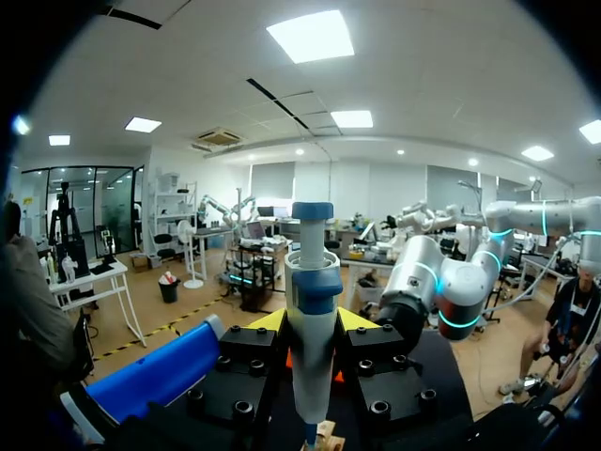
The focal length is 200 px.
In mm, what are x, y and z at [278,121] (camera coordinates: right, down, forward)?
(-534, -1911, 2949)

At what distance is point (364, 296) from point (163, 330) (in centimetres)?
235.5

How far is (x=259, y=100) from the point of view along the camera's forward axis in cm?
215.0

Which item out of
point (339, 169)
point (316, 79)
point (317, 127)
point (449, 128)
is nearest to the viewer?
point (316, 79)

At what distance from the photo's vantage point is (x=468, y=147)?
264.1 centimetres

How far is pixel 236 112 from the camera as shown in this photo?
8.074 ft

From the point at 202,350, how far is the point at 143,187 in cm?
483.6

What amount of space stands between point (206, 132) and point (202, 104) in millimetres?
1216

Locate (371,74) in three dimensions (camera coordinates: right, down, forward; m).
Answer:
(0.634, -1.659, 1.494)

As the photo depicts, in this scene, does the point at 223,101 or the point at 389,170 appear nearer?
the point at 223,101

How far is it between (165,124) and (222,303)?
3.07 meters

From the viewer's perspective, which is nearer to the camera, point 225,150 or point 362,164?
point 225,150

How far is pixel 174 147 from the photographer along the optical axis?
358.4 centimetres

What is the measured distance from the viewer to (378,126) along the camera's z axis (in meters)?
2.88

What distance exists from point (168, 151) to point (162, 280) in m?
3.40

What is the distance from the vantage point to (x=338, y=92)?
1968 millimetres

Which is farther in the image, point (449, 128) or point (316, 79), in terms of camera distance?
point (449, 128)

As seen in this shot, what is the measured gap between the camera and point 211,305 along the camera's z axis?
209.2cm

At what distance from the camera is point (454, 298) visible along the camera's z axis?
27.1 centimetres

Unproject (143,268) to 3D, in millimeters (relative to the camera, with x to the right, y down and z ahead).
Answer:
(-3120, 623, 2719)

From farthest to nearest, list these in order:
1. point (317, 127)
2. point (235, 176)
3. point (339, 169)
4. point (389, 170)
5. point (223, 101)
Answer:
point (235, 176) → point (339, 169) → point (389, 170) → point (317, 127) → point (223, 101)

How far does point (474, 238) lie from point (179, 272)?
446.8 cm

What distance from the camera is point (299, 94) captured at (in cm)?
204.7
